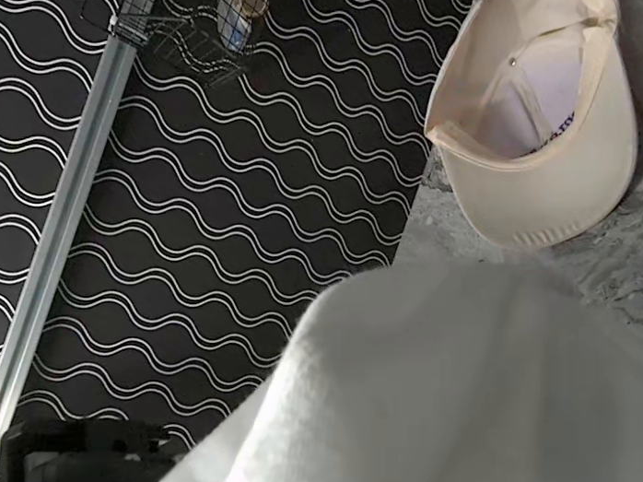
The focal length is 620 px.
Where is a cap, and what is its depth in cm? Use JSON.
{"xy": [530, 123], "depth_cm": 67.3}
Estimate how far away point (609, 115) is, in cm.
54.8
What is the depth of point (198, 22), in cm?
72.9
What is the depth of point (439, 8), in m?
0.897
